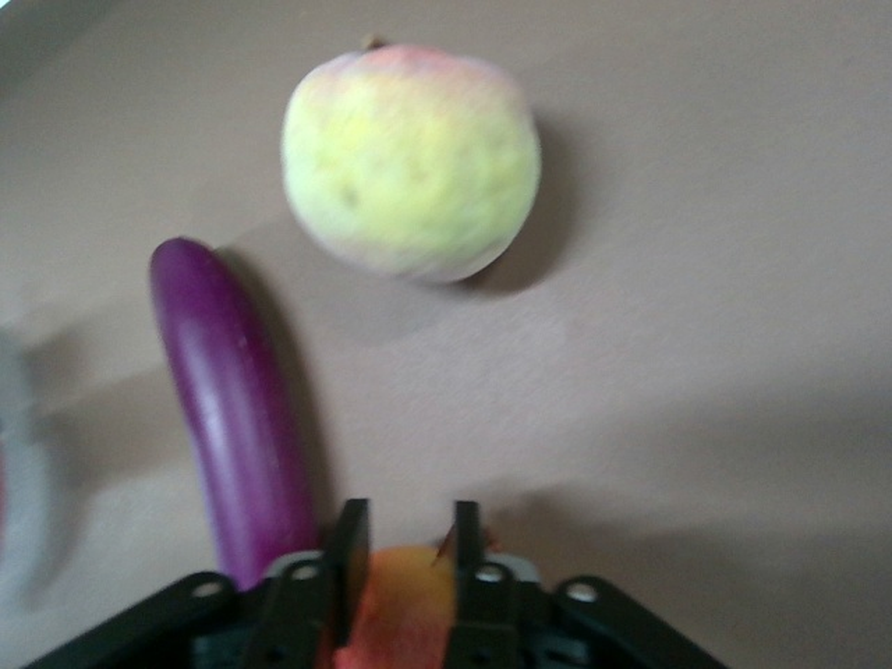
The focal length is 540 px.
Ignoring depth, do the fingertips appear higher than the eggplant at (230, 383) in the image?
No

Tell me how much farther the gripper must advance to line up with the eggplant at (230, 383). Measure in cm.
4.5 cm

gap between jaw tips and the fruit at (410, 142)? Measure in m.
0.113 m

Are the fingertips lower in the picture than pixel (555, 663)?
No

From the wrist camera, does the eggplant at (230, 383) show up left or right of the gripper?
Left

